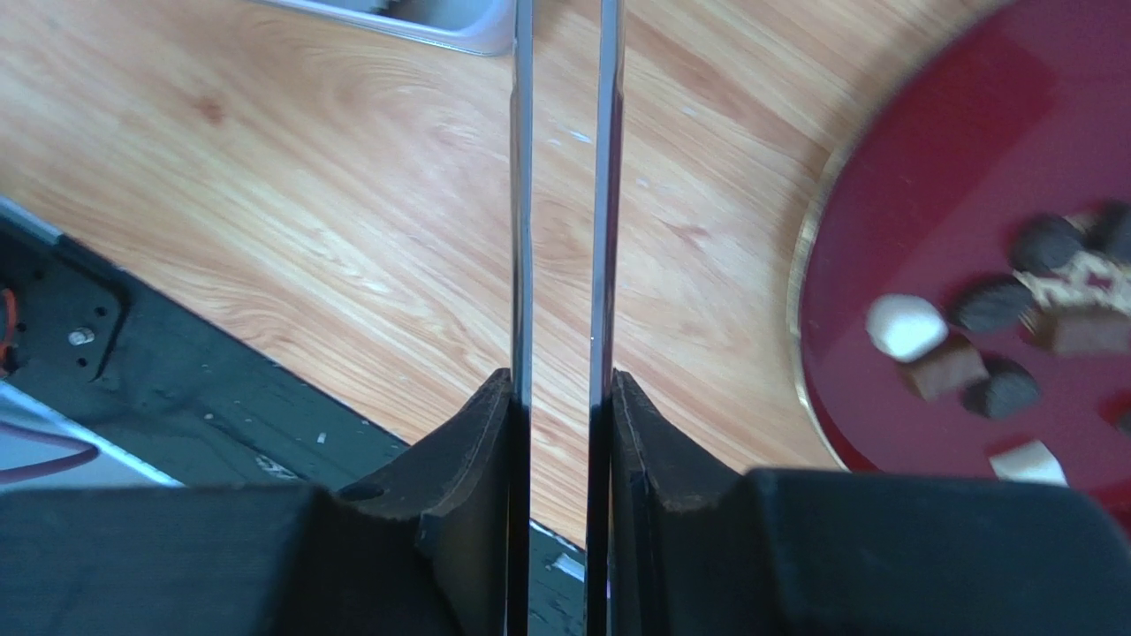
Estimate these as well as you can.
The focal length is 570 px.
Does the white chocolate seen at (908, 329) fit in 0.08 meters of space side to side?
Answer: Yes
Distance between the white chocolate seen at (908, 329) and the dark red plate seen at (995, 144) please
Round it.
Answer: Roughly 0.10 meters
What depth would a depth sensor at the camera report for the dark red plate seen at (995, 144)? Round it.
Answer: Roughly 0.27 meters
